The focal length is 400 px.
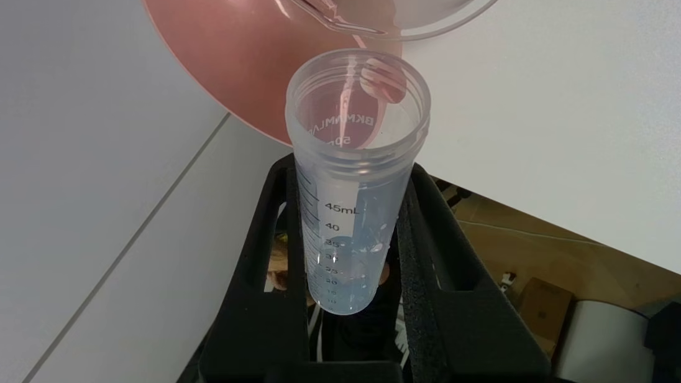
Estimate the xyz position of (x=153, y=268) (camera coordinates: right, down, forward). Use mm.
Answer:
(-201, 83, 419)

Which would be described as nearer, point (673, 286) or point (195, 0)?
point (195, 0)

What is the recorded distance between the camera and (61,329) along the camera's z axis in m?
0.341

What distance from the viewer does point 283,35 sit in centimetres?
26.6

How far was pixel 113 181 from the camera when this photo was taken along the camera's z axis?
32.5 centimetres

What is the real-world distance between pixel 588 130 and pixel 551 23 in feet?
0.259

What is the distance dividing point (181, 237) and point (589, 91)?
0.395 meters

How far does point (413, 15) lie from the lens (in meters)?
0.234

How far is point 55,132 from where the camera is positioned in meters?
0.262

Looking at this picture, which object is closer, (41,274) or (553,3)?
(553,3)

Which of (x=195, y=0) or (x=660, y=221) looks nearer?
(x=195, y=0)

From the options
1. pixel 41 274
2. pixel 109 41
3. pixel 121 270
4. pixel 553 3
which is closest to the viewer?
pixel 553 3

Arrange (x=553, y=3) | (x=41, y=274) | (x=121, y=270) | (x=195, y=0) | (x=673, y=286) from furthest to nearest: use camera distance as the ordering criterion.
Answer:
(x=673, y=286) > (x=121, y=270) > (x=41, y=274) > (x=195, y=0) > (x=553, y=3)

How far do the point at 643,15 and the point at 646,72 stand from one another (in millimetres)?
32

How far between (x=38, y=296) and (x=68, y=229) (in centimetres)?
6.0

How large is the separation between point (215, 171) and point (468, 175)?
271 millimetres

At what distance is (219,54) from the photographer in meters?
0.260

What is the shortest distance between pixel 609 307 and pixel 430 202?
2.949m

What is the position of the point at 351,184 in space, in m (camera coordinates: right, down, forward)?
(0.002, -0.002, 0.098)

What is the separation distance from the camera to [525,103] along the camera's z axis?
25.2cm

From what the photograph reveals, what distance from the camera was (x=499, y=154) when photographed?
30.5 centimetres

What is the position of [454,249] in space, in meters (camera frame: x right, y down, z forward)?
(0.025, 0.013, 0.091)

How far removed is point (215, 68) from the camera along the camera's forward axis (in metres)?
0.262
